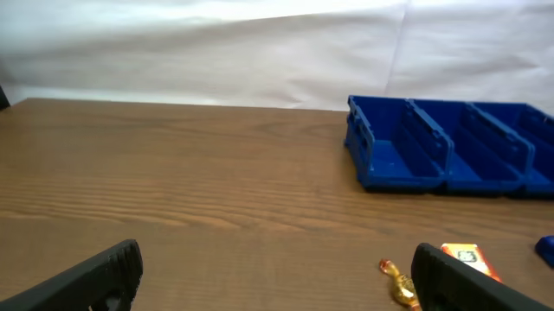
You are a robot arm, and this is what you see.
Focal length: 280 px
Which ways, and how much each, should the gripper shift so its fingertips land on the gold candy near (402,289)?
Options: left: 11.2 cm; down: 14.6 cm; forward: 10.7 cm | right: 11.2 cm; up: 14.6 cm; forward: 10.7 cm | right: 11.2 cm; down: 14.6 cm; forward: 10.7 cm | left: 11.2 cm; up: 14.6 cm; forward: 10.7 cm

right: 11.2 cm; down: 14.6 cm; forward: 10.7 cm

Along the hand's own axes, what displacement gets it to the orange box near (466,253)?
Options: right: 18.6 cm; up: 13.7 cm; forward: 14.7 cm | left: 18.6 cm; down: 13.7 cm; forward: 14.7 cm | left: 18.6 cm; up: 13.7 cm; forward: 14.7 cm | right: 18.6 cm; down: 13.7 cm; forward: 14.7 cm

right: 18.6 cm; down: 13.7 cm; forward: 14.7 cm

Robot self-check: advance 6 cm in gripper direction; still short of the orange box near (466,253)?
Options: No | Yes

Yes

